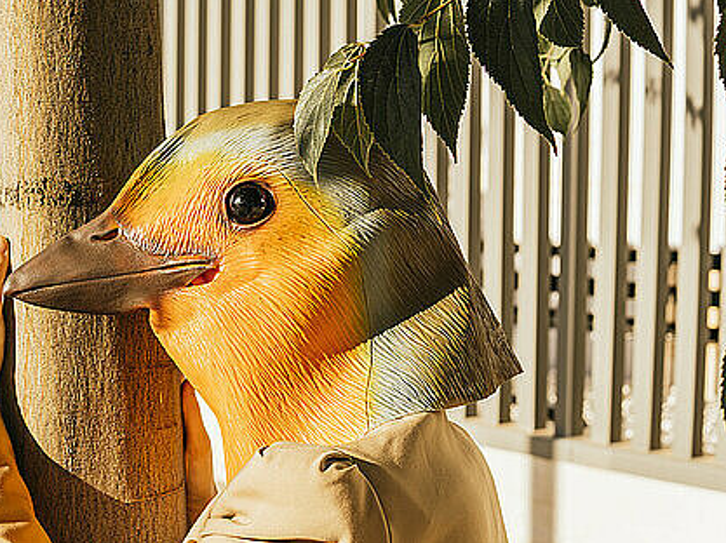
[INFO] viewer distance to the bird mask at (282, 282): 1.5 metres
[INFO] the point at (63, 134) depth from viewpoint: 1.7 metres
[INFO] the point at (363, 345) depth estimate: 1.5 metres
